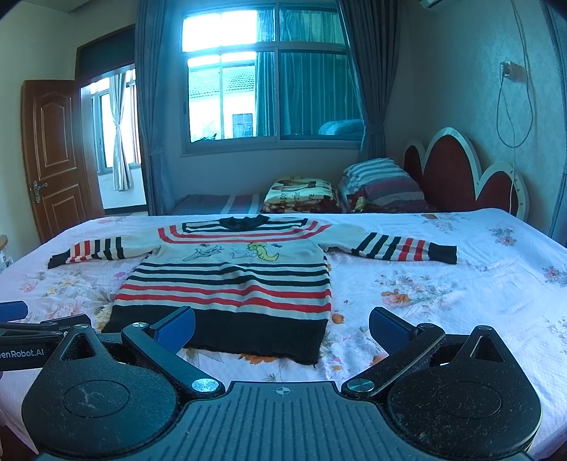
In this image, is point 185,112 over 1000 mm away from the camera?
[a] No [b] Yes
[b]

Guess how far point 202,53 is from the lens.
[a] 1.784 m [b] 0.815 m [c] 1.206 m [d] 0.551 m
[a]

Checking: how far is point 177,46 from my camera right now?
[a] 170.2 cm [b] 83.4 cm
[a]

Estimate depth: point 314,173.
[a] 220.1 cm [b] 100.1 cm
[a]

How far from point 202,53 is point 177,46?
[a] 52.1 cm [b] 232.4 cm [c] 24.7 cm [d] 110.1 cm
[c]

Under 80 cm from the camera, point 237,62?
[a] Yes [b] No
[b]

